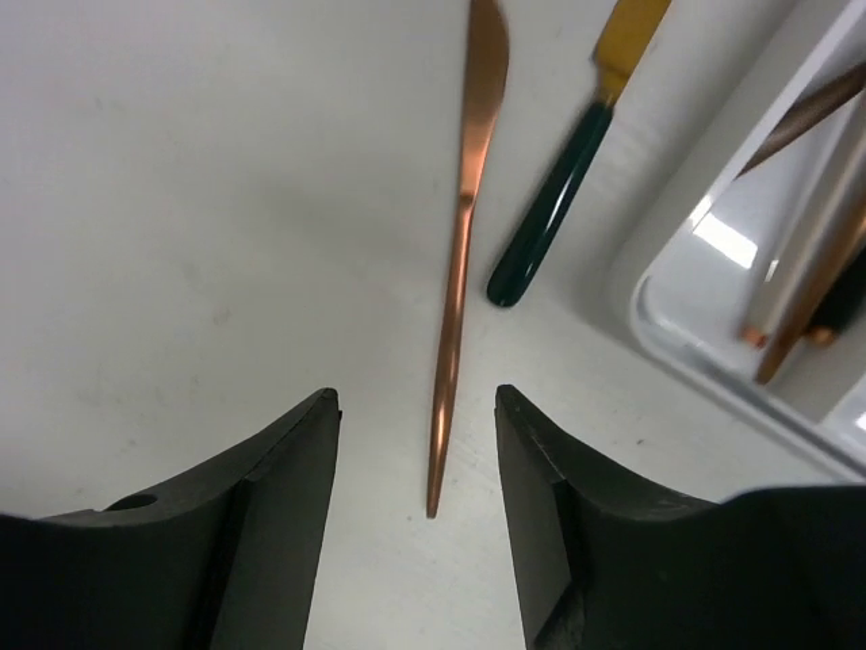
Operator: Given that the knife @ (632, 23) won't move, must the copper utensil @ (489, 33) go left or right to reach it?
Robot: right
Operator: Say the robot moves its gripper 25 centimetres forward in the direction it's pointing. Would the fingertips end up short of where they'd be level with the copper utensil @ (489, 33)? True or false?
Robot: false
